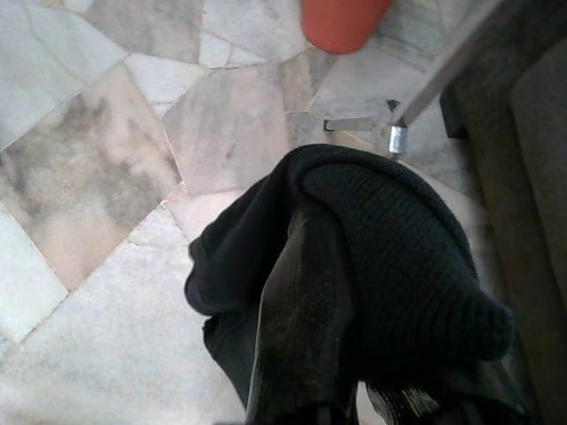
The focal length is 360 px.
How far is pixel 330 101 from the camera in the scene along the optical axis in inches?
32.71

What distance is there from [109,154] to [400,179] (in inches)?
29.56

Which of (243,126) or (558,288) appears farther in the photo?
(243,126)

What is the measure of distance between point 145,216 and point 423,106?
52.5 cm

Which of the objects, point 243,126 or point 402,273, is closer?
point 402,273

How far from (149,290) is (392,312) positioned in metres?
0.653

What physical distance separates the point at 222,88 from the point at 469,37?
1.943ft

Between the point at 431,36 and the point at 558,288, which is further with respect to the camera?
the point at 431,36

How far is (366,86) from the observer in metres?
0.861

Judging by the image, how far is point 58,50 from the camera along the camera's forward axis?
0.780 m

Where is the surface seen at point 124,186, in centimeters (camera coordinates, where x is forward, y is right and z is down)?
(69.6, -31.3, -4.0)

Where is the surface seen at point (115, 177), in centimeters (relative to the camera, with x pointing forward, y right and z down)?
(69.9, -33.1, -5.7)

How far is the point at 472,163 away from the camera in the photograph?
833 millimetres

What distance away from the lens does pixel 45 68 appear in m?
0.760

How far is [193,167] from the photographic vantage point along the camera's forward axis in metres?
0.729

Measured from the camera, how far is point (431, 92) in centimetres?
37.7

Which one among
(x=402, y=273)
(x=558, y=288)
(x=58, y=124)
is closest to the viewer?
(x=402, y=273)

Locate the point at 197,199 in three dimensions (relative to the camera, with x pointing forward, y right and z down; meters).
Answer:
(0.708, -0.173, -0.014)

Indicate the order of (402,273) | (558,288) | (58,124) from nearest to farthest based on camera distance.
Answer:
(402,273)
(558,288)
(58,124)

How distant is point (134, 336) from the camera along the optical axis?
615 millimetres

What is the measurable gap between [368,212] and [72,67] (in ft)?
2.959

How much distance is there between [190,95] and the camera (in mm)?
785

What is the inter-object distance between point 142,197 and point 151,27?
0.428 m
